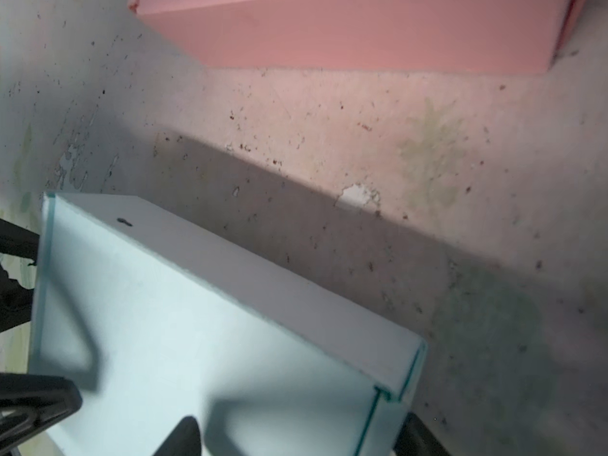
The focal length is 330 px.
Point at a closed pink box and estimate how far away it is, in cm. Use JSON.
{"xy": [363, 7], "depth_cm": 9.0}
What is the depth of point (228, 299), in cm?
9.6
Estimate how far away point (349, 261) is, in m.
0.127
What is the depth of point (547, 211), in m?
0.095
